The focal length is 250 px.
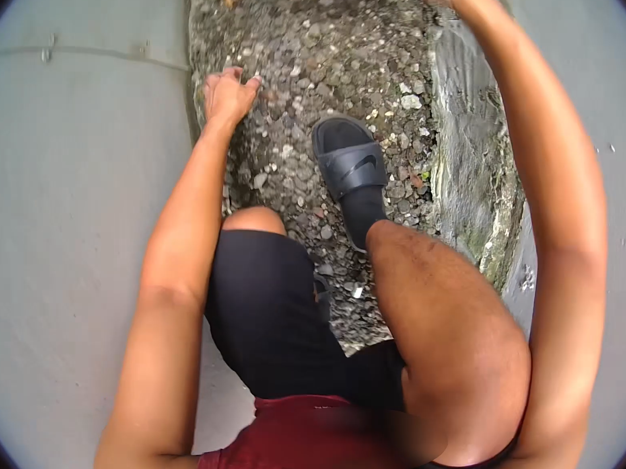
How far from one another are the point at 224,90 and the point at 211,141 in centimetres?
9.6

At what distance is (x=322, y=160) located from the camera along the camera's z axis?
0.423m

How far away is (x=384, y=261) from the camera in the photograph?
29.2 centimetres

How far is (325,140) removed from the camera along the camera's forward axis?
0.431 meters

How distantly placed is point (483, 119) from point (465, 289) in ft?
0.891

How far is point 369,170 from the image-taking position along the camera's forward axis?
0.413 m

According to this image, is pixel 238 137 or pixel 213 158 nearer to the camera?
pixel 213 158

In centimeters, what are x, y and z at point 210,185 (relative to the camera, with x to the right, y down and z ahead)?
(-11.7, -5.6, 26.1)

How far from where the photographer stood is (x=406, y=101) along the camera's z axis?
0.396 m

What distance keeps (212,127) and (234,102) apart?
50 mm

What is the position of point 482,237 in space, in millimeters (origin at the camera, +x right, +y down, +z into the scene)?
(283, 7, 345)

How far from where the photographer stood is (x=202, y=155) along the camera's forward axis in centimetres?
26.5

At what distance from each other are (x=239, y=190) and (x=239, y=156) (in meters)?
0.070

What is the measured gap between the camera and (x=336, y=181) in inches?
16.62

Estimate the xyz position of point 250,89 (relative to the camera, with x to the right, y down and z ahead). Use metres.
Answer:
(-0.094, -0.217, 0.315)

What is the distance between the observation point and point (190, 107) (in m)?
0.380

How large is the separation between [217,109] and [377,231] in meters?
0.292

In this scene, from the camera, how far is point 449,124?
37.7cm

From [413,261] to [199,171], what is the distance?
26.0 centimetres
